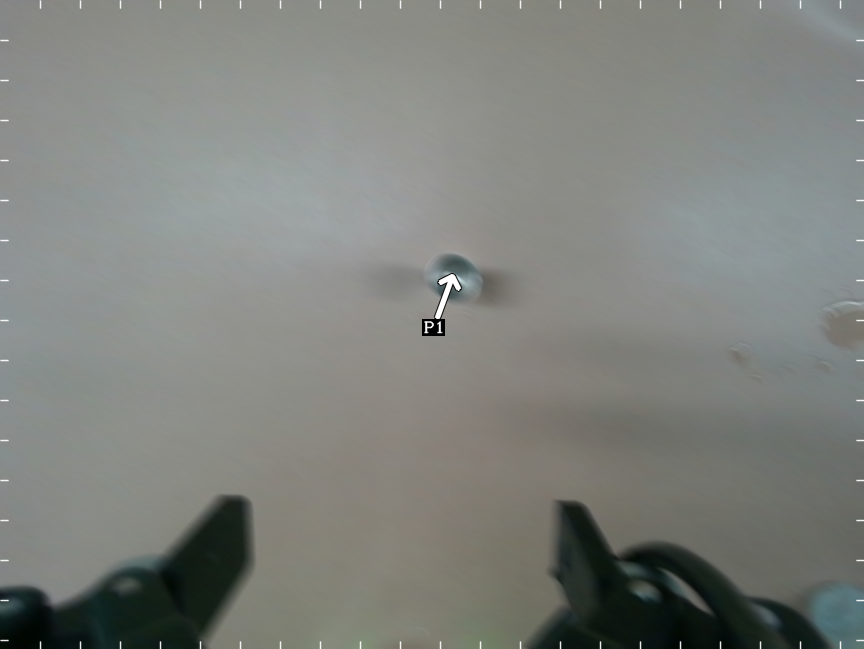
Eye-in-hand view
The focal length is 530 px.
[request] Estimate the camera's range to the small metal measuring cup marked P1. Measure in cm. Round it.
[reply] 65
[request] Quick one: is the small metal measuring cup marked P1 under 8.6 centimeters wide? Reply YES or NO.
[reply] YES
